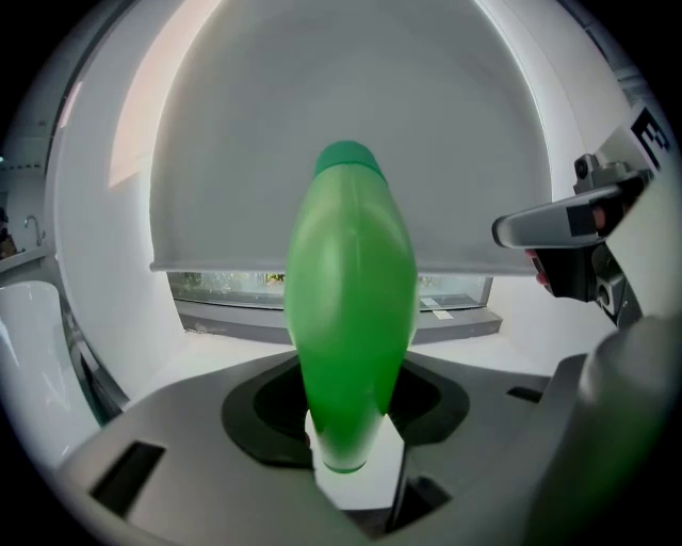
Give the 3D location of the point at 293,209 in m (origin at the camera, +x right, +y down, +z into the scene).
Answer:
(-0.058, -0.074, 0.181)

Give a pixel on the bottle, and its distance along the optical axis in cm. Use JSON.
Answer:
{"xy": [352, 320], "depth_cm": 5.1}

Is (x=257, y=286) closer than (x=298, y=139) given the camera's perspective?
No

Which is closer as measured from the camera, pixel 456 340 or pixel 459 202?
pixel 459 202

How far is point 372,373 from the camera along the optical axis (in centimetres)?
5.4

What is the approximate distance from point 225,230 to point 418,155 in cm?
26.6

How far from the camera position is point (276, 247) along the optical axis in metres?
0.192

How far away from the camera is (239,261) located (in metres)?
0.195

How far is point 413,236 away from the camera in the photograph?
0.183 metres

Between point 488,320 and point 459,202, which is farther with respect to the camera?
point 488,320

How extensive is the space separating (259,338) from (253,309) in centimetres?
8.8

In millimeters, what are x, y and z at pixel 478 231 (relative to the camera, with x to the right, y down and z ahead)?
(185, -53, 176)

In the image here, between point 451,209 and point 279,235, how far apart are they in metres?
0.217

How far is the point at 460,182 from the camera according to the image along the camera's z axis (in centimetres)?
16.2

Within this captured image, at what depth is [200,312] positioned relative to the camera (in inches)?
13.69

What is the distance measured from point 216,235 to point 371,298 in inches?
9.45

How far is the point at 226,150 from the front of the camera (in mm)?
159

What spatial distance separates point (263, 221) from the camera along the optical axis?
0.185 metres
